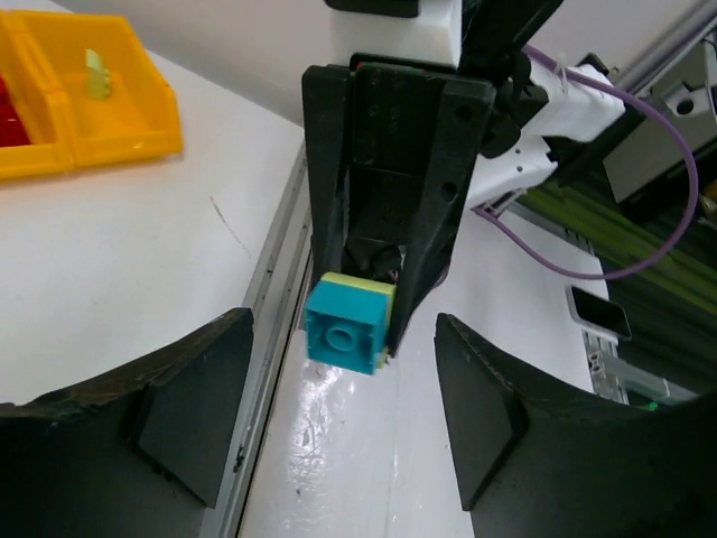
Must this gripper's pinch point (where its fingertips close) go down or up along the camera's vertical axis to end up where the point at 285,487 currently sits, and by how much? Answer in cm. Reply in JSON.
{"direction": "down", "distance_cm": 19.2}

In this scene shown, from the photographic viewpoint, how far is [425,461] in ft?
1.70

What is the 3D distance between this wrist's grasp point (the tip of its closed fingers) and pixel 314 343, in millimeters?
48

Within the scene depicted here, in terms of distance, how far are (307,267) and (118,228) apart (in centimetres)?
22.9

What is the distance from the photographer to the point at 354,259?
0.912 ft

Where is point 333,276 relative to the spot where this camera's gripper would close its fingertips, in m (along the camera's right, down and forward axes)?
(-0.005, -0.015, 0.050)

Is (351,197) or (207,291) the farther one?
(207,291)

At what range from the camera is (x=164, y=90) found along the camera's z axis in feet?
1.68

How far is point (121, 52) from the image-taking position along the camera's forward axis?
552 mm

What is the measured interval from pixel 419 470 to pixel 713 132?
329.1 cm

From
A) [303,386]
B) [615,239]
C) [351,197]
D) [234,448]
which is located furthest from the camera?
[615,239]

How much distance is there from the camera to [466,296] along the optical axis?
2.264 ft

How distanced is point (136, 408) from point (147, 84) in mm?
569

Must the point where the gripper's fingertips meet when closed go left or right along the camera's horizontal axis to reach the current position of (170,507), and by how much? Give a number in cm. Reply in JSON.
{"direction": "left", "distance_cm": 3.2}

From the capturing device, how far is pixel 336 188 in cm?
20.5

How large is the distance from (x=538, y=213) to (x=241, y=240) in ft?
2.09

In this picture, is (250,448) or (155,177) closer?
(250,448)

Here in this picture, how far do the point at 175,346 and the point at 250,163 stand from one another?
1.829 feet

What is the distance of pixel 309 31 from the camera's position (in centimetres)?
63.2

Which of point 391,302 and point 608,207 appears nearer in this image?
point 391,302

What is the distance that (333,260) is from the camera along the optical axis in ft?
0.71

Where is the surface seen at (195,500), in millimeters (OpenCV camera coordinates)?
(-38, 53, 101)

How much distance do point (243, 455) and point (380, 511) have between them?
15.7cm

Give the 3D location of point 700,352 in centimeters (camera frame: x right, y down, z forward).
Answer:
(210.9, 48.9, 268.1)

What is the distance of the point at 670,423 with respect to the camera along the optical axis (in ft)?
0.13

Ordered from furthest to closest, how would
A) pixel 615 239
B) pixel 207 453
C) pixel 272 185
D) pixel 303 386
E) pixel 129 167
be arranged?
pixel 615 239 > pixel 272 185 > pixel 129 167 > pixel 303 386 > pixel 207 453

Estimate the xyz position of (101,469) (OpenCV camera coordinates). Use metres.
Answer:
(-0.038, 0.029, 0.065)
